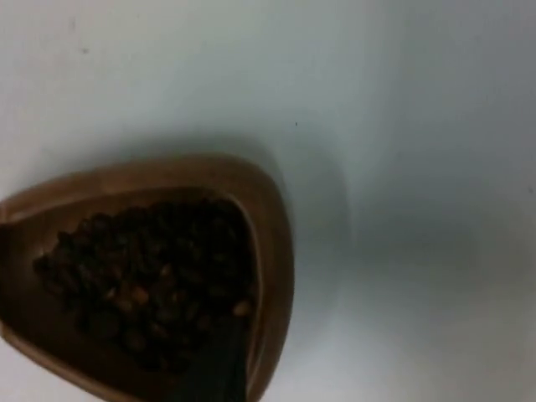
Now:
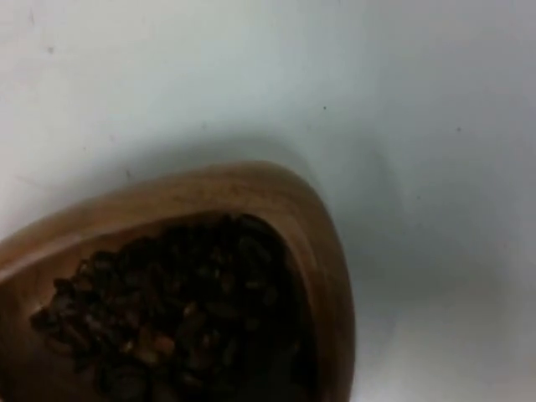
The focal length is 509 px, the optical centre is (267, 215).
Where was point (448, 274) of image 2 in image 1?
[377, 267]
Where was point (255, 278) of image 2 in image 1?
[221, 249]
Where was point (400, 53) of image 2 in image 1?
[357, 87]
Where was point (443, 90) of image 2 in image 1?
[387, 120]
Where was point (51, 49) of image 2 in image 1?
[85, 50]
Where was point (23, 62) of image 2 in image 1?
[61, 57]
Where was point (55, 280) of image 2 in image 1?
[59, 233]
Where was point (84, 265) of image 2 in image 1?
[84, 223]
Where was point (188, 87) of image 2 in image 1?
[189, 93]
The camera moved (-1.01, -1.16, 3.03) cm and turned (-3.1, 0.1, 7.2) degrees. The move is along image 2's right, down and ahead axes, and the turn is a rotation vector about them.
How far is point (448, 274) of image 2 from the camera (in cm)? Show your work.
Same point in image 1: (377, 267)
Lens distortion: small
Corrected for the turn = (377, 267) rotated by (3.1, -0.1, -7.2) degrees = (380, 225)
Parallax in x = 380 - 448 = -68 px
Pixels from centre = 380 - 267 = 113 px
Depth = (focal length * move right - pixels from centre * move ahead) / parallax = (509 * (-1.01) - 113 * 3.03) / (-68) = (-514.09 - 342.39) / (-68) = -856.48 / (-68) = 12.6 cm
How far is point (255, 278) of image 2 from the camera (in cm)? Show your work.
Same point in image 1: (221, 249)
Lens distortion: small
Corrected for the turn = (221, 249) rotated by (3.1, -0.1, -7.2) degrees = (223, 227)
Parallax in y = 227 - 278 = -51 px
Pixels from centre = 227 - 215 = 12 px
Depth = (focal length * move down - pixels from centre * move ahead) / parallax = (509 * (-1.16) - 12 * 3.03) / (-51) = (-590.44 - 36.36) / (-51) = -626.8 / (-51) = 12.3 cm
